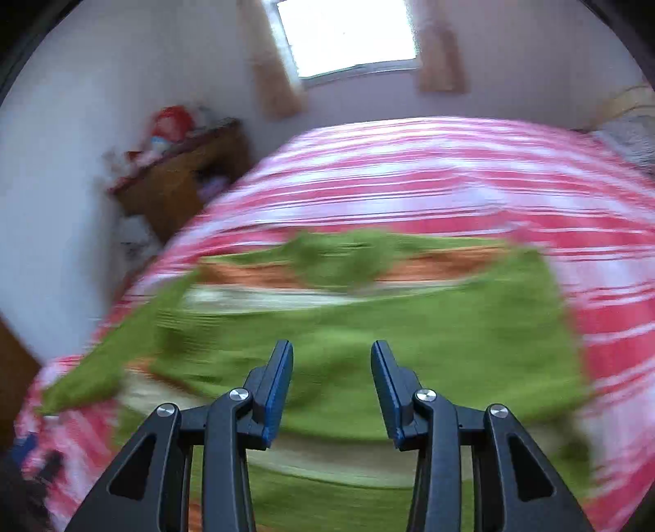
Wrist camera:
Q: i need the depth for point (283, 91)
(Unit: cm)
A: 147.6cm
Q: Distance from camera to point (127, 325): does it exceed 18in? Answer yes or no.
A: No
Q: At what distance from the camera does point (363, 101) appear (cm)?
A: 152.7cm
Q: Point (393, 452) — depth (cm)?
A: 11.1cm
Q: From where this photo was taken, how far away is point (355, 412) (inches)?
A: 5.0in
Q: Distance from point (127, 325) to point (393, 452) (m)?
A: 0.310m
